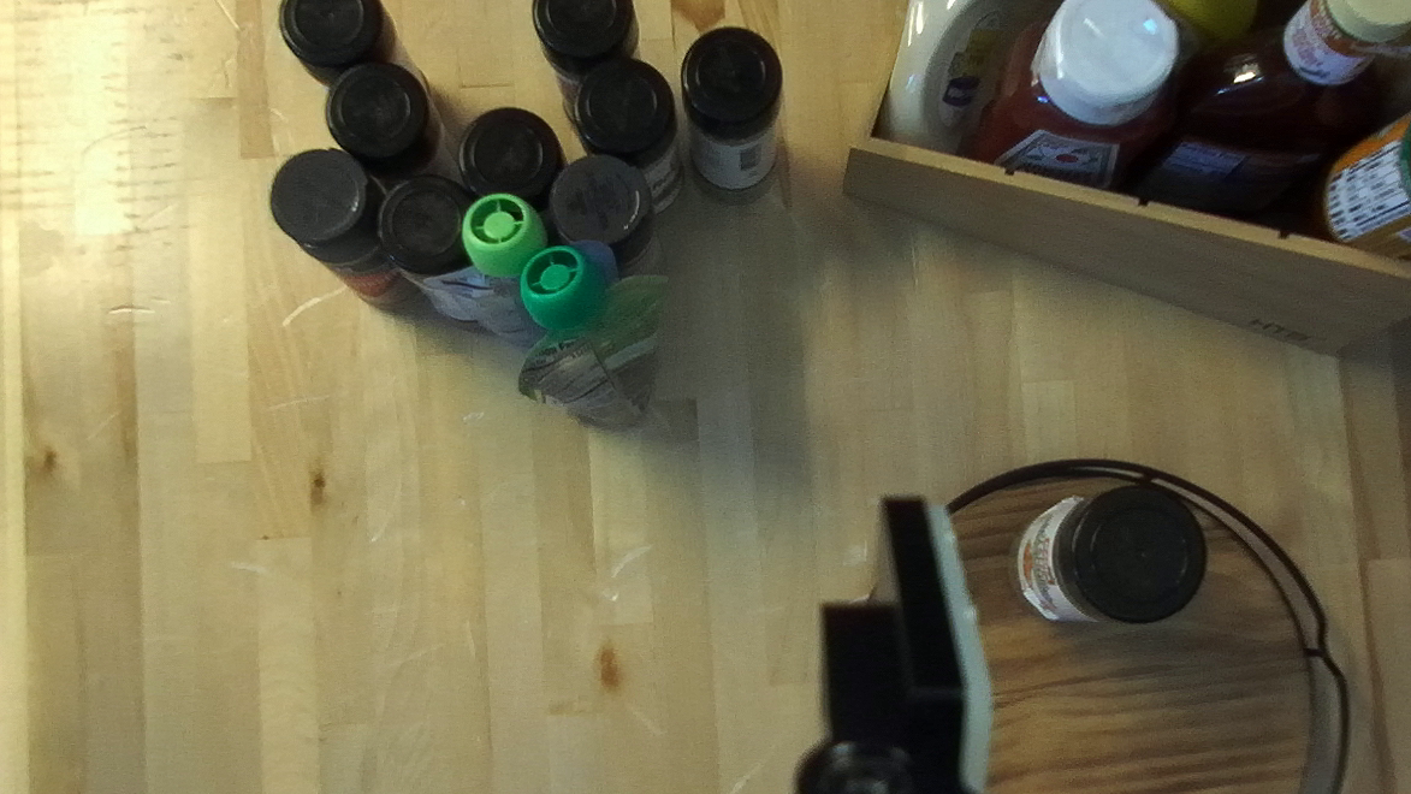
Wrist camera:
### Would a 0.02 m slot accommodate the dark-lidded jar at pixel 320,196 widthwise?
No.

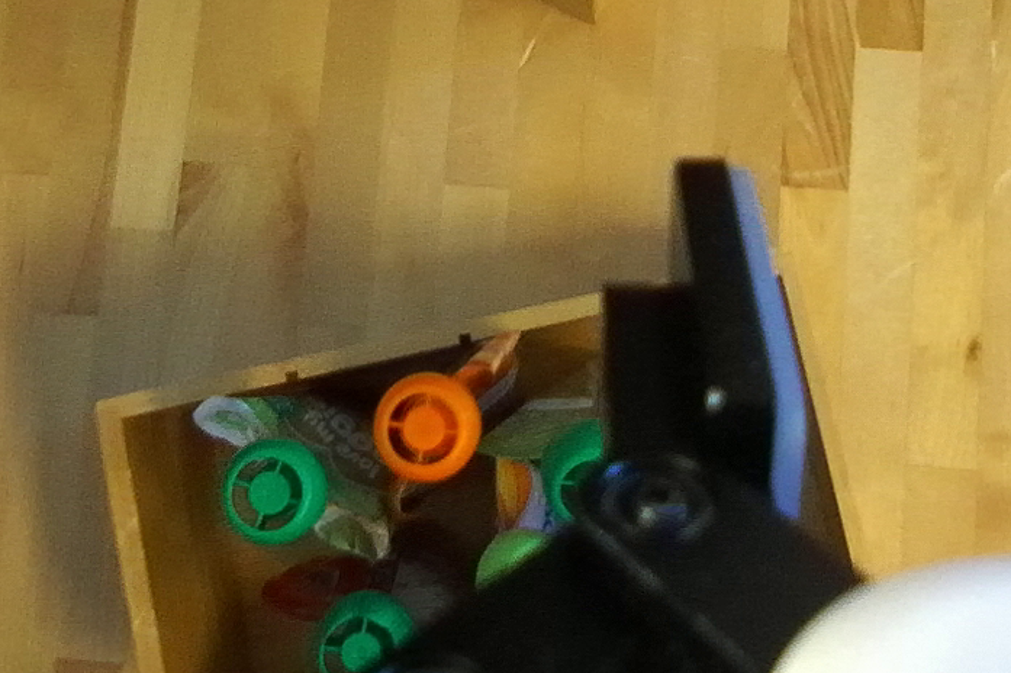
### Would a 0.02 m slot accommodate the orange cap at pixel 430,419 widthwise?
No.

